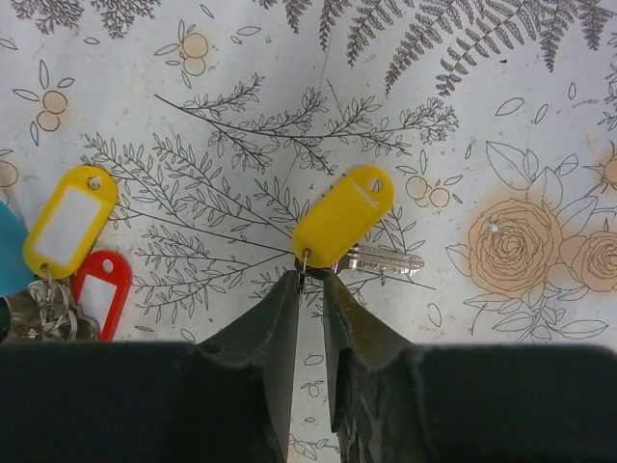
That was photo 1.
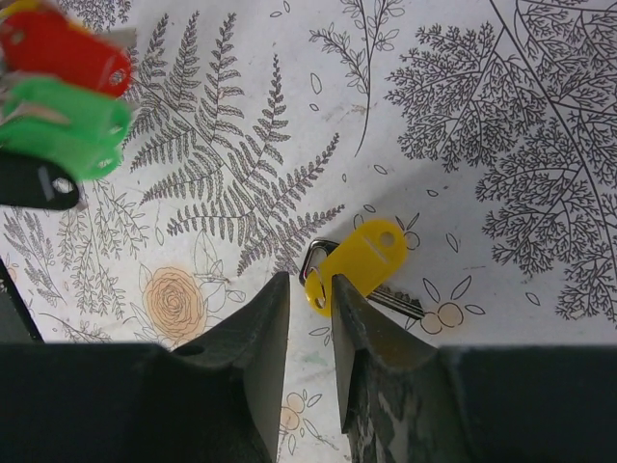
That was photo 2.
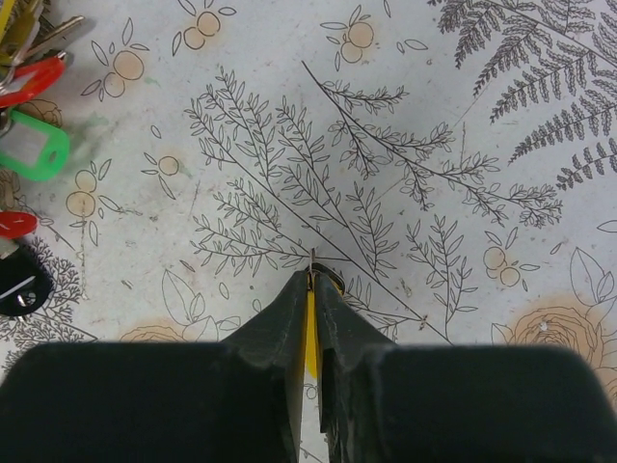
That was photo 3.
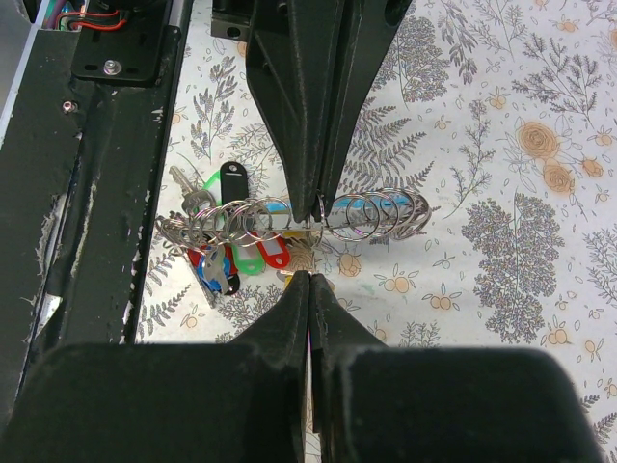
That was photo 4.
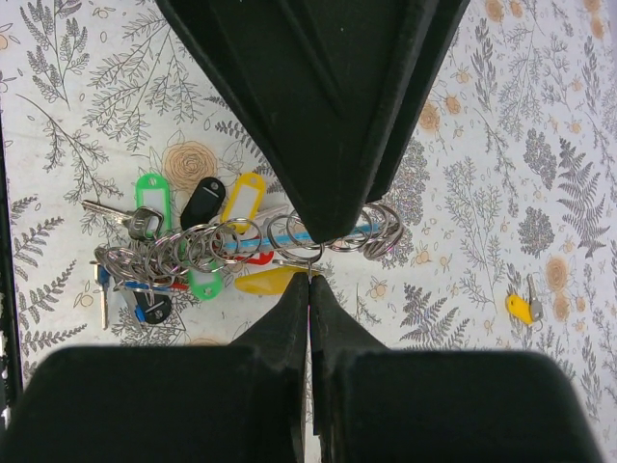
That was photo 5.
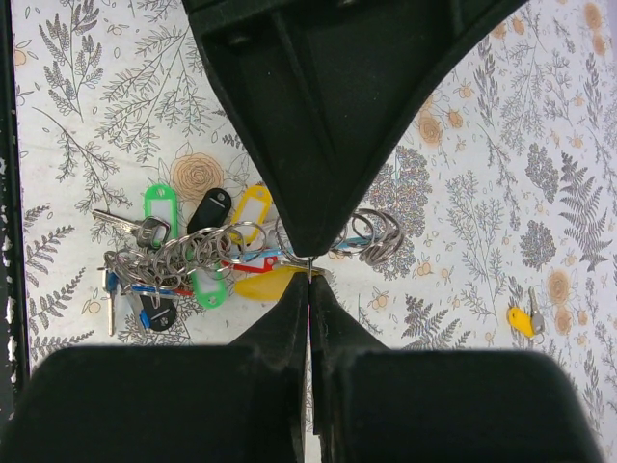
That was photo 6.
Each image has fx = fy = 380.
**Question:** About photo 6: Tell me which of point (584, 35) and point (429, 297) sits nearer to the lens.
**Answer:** Point (429, 297)

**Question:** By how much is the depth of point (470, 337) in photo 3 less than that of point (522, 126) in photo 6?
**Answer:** 11.1 inches

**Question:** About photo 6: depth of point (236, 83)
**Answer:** 4.1 inches

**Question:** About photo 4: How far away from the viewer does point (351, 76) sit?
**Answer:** 5.2 inches

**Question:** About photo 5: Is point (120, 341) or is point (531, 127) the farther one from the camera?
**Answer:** Point (531, 127)

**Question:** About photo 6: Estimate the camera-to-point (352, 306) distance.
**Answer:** 13.1 inches

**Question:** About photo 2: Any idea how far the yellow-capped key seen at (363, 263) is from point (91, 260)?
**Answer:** 6.4 inches

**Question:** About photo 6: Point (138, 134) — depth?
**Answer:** 10.7 inches

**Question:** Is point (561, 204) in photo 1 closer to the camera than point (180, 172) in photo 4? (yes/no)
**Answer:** Yes

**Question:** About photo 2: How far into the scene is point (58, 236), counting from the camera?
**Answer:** 8.8 inches

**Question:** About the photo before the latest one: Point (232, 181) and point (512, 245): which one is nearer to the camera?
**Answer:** Point (232, 181)

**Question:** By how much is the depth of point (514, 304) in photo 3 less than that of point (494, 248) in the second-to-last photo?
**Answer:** 9.7 inches

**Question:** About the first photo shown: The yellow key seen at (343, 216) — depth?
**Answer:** 6.0 inches

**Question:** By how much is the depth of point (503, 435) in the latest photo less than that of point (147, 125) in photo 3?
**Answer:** 4.9 inches

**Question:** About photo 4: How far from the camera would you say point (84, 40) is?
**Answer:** 12.9 inches

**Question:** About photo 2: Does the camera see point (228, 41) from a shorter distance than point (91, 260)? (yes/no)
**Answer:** Yes

